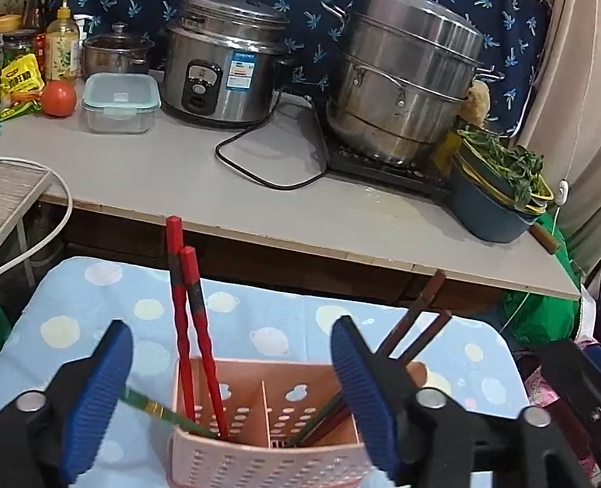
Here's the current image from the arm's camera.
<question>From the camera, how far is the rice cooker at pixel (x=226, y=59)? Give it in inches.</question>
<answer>Somewhere near 25.7 inches.</answer>
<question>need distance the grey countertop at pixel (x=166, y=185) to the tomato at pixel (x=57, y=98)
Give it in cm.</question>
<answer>The distance is about 32.3 centimetres.</answer>
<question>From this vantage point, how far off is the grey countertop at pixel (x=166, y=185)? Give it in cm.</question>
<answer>About 56.2 centimetres from the camera.</answer>
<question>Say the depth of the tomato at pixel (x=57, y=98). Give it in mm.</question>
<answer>600 millimetres from the camera.</answer>
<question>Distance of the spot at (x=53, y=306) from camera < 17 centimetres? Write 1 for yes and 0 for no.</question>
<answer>0</answer>
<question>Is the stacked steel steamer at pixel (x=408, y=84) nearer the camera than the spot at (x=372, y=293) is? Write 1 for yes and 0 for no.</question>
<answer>1</answer>
